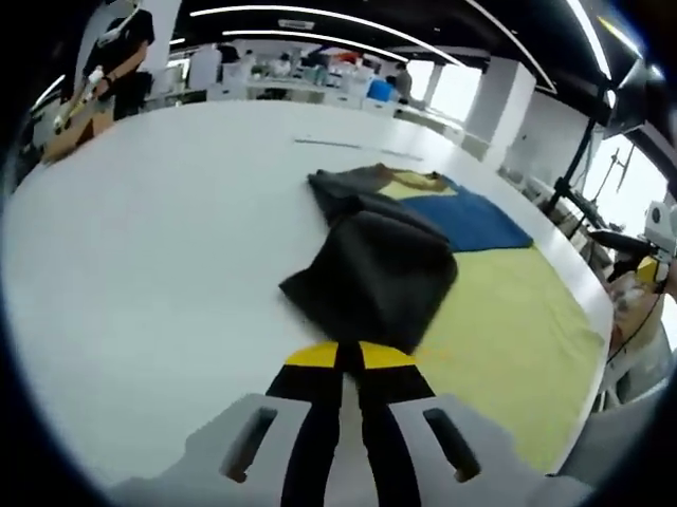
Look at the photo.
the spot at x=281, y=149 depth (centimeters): 33
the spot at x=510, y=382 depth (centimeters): 12
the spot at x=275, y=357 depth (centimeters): 11
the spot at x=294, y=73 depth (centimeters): 431
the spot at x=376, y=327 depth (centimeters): 12
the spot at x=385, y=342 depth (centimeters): 12
